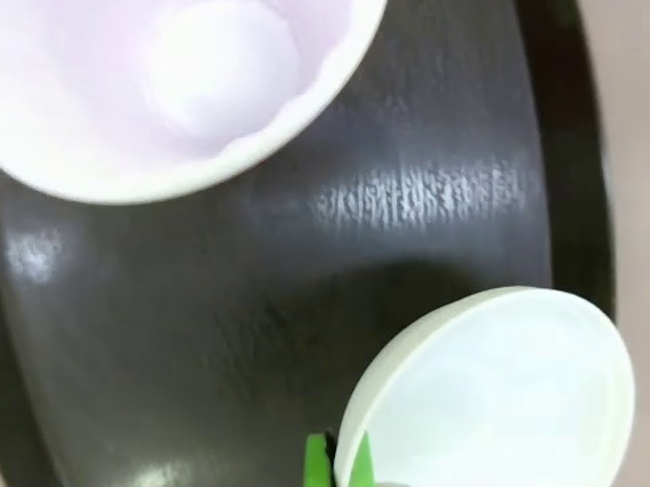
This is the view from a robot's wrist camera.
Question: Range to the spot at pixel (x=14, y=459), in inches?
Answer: Depth: 7.3 in.

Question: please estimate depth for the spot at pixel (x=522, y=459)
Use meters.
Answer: That's 0.140 m.

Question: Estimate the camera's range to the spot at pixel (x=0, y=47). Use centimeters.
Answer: It's 8.6 cm away.

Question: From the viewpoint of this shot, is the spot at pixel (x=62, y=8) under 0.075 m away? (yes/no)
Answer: no

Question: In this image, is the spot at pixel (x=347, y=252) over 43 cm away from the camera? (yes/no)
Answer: no

